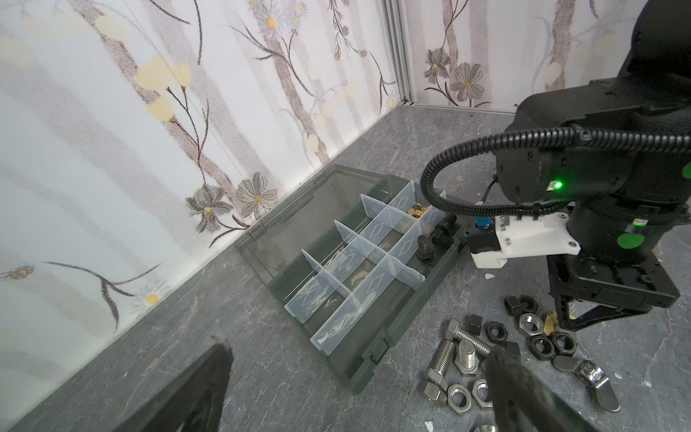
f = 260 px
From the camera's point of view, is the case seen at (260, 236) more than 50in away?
no

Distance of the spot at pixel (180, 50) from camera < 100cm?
yes

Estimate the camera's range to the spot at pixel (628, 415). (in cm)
22.7cm

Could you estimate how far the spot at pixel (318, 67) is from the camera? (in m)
0.664m

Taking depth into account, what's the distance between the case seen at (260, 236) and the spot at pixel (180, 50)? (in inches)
14.2in

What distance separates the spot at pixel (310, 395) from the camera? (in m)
0.329m

